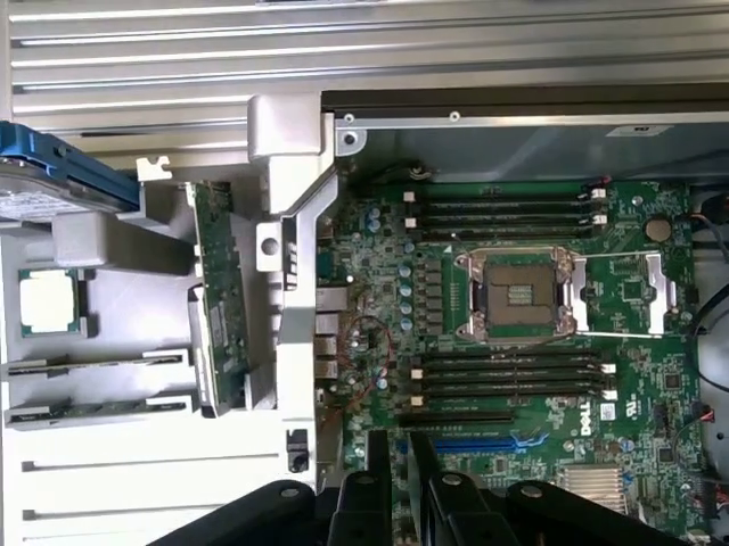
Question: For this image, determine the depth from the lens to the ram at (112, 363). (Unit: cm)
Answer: ~35.1 cm

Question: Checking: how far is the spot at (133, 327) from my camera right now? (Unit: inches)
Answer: ~14.5 in

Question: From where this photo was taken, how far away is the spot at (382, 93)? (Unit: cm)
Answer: ~21.0 cm

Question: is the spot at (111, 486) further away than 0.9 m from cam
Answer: Nope

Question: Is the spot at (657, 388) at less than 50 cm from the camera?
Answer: Yep

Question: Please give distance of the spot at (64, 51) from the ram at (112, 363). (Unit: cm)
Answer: ~27.6 cm

